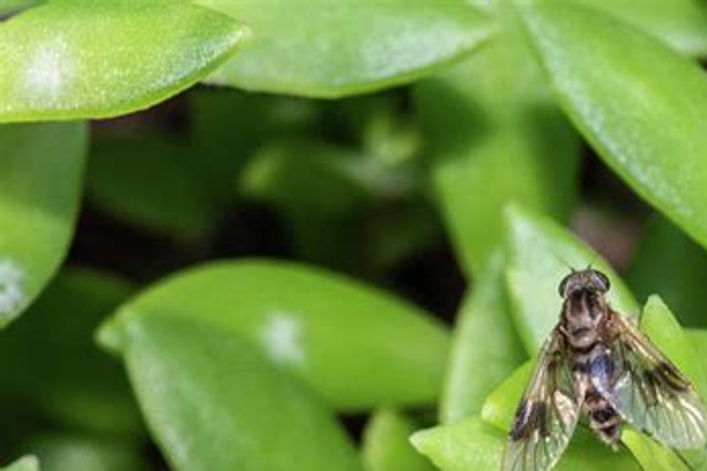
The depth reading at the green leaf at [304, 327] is 11.5 cm.
